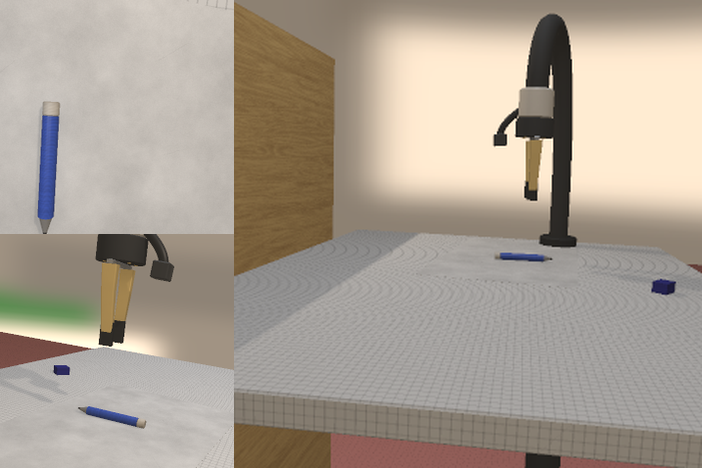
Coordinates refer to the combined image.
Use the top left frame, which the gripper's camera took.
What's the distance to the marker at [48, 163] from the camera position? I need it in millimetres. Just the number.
201

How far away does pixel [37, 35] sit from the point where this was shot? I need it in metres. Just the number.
0.21

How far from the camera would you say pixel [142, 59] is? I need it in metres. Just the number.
0.22

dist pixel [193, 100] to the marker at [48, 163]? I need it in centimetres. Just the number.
13

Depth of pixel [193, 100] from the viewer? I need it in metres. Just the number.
0.23

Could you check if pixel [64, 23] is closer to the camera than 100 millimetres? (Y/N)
N

